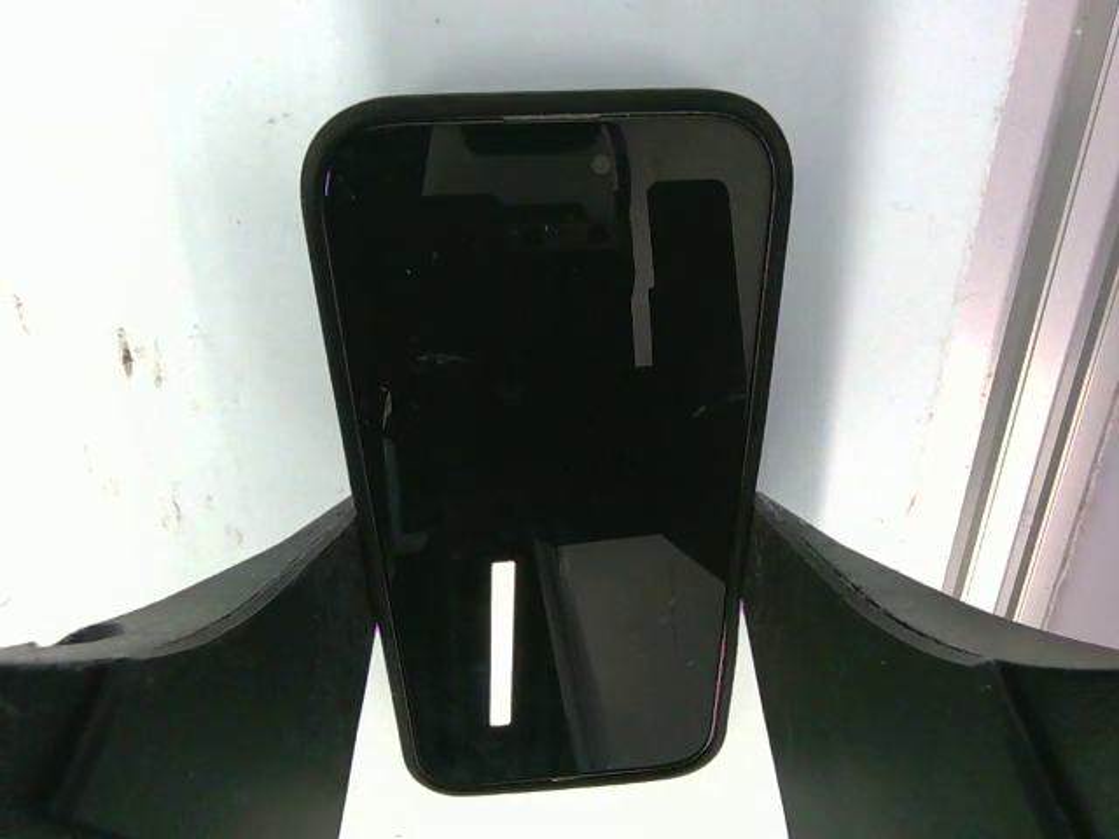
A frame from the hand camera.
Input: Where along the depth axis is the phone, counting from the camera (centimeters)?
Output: 11.0
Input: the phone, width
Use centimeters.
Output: 7.5
